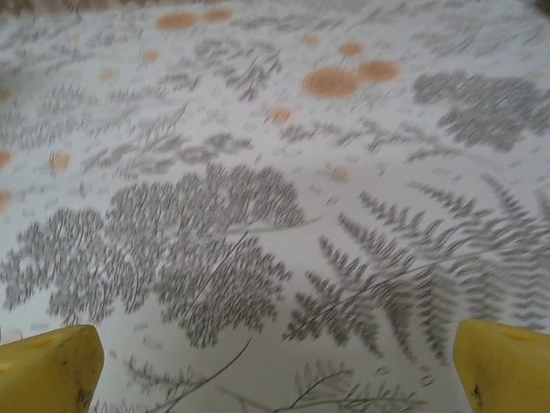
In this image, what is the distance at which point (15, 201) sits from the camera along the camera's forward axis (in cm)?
20.3

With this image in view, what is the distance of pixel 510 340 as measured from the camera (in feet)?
0.254

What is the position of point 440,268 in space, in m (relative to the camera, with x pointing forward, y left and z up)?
(0.166, -0.078, -0.029)

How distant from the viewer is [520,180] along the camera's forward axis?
19.9 cm

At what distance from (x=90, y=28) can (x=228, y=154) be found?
0.785 ft

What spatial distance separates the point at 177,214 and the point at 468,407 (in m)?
0.156

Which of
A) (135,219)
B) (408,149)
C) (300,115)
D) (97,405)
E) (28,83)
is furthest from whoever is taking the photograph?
(28,83)

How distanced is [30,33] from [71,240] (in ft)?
0.909

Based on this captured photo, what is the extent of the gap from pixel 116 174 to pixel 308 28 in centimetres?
22.0

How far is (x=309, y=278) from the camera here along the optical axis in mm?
166

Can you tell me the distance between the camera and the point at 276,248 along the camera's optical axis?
17.7cm

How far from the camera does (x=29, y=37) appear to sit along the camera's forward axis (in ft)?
1.099

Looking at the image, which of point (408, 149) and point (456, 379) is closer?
point (456, 379)

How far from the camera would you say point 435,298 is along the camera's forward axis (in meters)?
0.157

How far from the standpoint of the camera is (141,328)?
15.4cm

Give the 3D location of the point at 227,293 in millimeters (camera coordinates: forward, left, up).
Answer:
(163, 22, -40)

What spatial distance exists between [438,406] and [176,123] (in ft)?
0.704

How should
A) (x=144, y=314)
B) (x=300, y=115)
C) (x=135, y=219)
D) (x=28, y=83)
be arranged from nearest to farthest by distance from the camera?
(x=144, y=314) → (x=135, y=219) → (x=300, y=115) → (x=28, y=83)

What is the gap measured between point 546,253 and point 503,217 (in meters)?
0.025

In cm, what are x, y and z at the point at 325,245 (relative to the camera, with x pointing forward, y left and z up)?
(17.7, -2.5, -1.9)

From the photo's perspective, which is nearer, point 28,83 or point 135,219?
point 135,219

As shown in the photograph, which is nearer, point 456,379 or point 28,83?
point 456,379

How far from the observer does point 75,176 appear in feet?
0.702
